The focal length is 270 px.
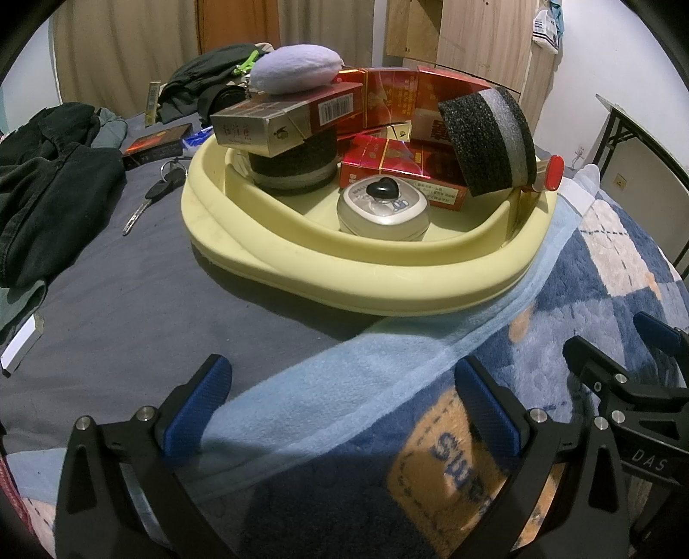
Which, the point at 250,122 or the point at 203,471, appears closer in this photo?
the point at 203,471

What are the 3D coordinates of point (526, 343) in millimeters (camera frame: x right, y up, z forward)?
(97, -32, 113)

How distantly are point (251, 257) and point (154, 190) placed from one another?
0.162m

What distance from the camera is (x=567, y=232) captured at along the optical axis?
15.1cm

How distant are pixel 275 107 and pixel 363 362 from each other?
128 millimetres

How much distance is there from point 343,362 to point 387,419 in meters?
0.030

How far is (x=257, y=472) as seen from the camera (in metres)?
0.078

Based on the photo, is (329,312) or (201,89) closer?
(329,312)

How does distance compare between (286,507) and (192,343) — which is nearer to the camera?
(286,507)

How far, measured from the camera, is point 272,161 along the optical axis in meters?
0.151

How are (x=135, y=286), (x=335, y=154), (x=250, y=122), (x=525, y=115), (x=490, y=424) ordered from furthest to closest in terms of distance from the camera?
1. (x=525, y=115)
2. (x=335, y=154)
3. (x=135, y=286)
4. (x=250, y=122)
5. (x=490, y=424)

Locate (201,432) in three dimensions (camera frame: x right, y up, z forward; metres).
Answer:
(-0.053, -0.057, 0.079)

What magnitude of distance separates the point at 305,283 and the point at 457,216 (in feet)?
0.390

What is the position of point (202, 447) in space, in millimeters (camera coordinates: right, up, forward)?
(-54, -64, 78)

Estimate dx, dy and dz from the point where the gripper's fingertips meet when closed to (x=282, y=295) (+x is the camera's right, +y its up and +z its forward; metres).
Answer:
(-0.029, 0.028, 0.001)

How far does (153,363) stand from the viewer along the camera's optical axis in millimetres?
103

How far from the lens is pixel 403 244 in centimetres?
10.9

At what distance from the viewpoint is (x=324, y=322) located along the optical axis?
12.4 cm

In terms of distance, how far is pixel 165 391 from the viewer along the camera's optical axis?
0.096 m

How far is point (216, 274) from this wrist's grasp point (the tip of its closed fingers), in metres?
0.080

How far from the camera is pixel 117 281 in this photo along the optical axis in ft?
0.424

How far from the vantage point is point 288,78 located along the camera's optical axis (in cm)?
11.0

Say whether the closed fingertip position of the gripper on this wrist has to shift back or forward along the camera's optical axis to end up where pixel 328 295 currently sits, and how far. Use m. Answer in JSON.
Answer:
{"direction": "back", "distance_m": 0.030}

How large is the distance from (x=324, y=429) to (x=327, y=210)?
0.415 feet

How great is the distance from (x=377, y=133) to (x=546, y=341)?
0.200 meters

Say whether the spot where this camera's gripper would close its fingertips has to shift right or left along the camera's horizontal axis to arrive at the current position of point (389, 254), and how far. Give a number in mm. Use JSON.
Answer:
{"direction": "right", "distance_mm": 20}

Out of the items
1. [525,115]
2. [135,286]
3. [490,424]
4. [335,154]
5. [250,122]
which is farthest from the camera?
[525,115]
